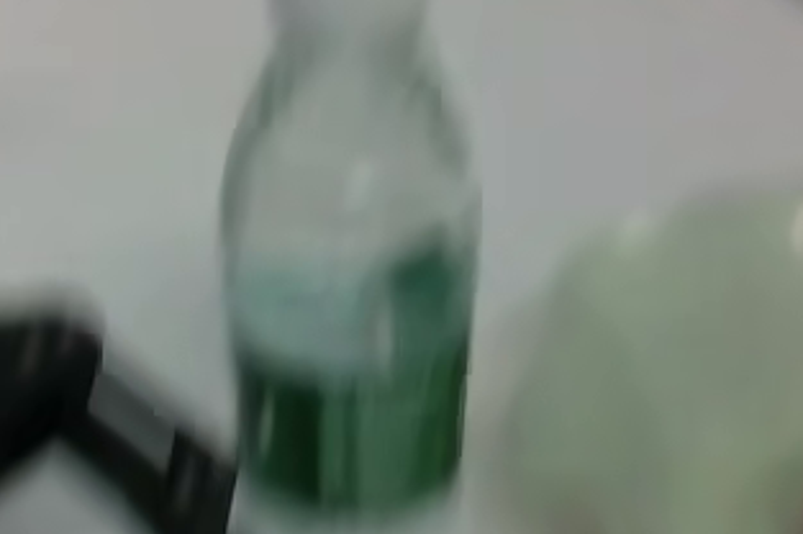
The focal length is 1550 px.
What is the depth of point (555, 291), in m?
0.410
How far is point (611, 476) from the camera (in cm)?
38.5
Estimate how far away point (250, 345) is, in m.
0.352
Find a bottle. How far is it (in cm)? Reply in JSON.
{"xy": [350, 347], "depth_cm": 34.3}
